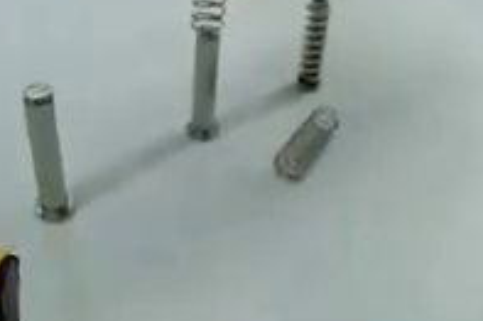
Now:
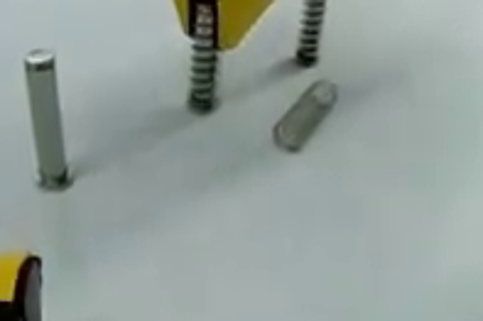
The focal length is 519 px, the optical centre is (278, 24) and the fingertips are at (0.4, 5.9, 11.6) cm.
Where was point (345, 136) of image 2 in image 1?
[348, 162]
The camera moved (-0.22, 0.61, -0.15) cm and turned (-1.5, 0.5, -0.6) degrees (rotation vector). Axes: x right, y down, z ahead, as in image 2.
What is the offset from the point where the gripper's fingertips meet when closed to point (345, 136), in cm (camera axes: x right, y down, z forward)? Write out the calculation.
Match in image 1: (348, 162)
Lens distortion: too large to triangulate
Depth ≈ 25.7 cm
Right of the camera = (x − centre x) × depth / focal length = (345 − 278) × 25.7 / 519 = 3.3 cm
Down from the camera = (y − centre y) × depth / focal length = (136 − 24) × 25.7 / 519 = 5.5 cm
From the fingertips = (right, down, depth) − fingertips = (3.3, 5.5, 25.7) − (0.4, 5.9, 11.6) = (2.9, -0.4, 14.1) cm
Between the fingers? no
